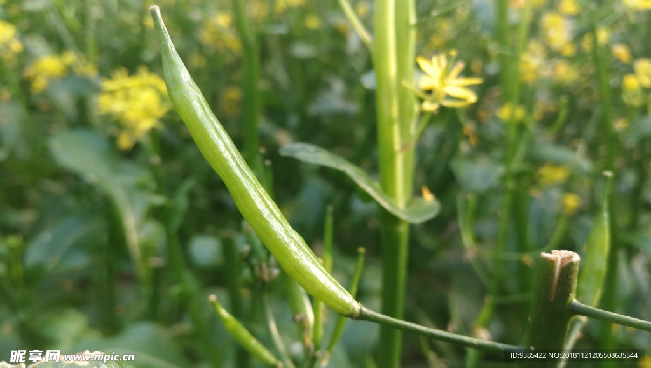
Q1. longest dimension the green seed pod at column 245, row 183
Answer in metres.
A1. 0.068m

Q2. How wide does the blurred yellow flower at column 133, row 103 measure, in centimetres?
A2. 3.8cm

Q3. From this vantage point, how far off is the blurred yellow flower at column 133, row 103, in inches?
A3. 10.6in

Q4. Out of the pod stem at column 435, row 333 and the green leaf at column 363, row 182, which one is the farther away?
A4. the green leaf

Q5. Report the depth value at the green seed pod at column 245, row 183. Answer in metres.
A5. 0.109m

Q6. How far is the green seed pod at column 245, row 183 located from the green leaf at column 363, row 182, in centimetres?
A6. 5.2cm

